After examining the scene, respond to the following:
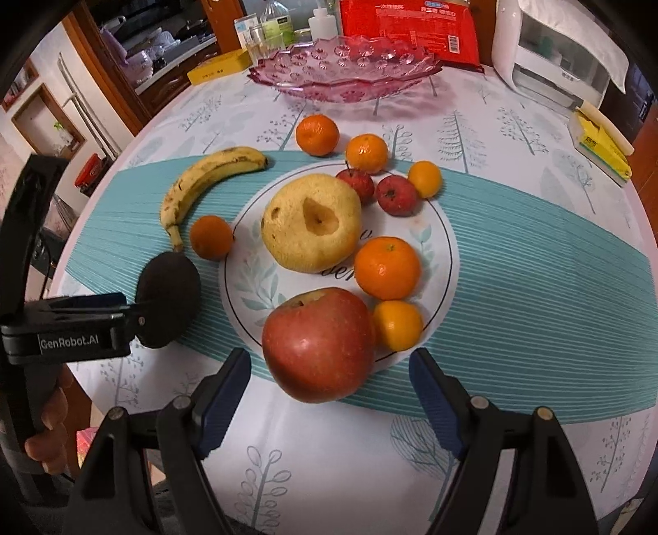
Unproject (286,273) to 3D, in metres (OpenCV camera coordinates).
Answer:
(-0.034, -0.007, 0.198)

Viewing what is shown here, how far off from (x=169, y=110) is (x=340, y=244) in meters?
0.622

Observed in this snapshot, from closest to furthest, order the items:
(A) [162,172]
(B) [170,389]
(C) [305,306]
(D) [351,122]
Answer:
(C) [305,306]
(B) [170,389]
(D) [351,122]
(A) [162,172]

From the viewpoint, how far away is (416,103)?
0.895 feet

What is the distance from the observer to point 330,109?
0.284m

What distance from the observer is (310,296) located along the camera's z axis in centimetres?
13.4

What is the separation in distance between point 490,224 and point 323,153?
17.7 cm

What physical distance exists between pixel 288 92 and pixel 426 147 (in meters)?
0.174

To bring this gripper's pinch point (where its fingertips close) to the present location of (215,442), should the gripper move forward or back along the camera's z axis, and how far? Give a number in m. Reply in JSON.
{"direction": "back", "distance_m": 0.066}

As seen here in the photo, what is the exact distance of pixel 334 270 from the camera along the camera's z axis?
0.635ft

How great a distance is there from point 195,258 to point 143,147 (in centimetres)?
38.4

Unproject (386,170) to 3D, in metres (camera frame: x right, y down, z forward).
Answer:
(0.056, -0.111, 0.226)

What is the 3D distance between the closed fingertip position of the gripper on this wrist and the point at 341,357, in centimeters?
1.6

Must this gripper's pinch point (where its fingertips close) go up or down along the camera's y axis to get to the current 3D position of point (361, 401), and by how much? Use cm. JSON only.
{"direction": "down", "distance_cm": 4.3}

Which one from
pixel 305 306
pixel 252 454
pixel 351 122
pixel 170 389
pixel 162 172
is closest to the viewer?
pixel 305 306

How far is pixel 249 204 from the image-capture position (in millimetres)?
232

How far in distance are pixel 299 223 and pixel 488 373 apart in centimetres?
17.0

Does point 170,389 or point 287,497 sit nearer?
point 287,497

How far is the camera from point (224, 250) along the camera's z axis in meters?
0.197

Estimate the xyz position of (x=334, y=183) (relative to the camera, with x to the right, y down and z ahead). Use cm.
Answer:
(0.3, -6.5, 15.5)

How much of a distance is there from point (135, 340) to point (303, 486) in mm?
207

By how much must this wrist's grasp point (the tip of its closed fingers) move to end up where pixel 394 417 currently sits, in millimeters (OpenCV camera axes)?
(43, 54, 19)

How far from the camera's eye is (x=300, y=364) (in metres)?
0.116

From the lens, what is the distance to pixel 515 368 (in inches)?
5.70

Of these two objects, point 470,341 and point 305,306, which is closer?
point 305,306

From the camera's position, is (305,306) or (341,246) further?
(341,246)

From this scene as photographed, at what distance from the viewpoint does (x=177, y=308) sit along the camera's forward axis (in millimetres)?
161
